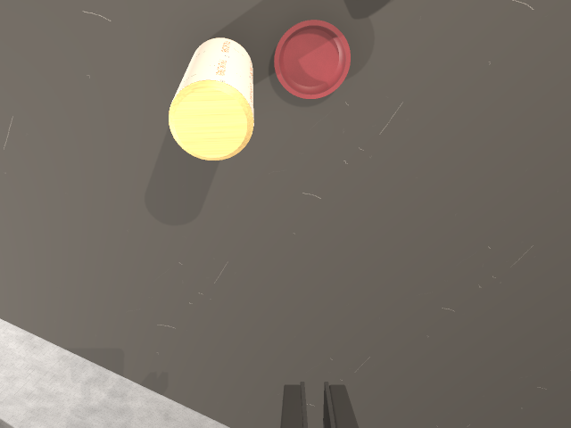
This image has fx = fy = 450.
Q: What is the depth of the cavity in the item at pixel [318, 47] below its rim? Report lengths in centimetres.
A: 0.9 cm
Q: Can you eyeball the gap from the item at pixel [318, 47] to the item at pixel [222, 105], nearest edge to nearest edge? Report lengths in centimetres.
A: 1.9 cm
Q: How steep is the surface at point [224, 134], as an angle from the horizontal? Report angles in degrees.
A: 0°
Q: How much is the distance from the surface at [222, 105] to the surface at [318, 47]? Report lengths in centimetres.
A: 15.1 cm
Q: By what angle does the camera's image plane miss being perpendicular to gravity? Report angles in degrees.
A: 33°
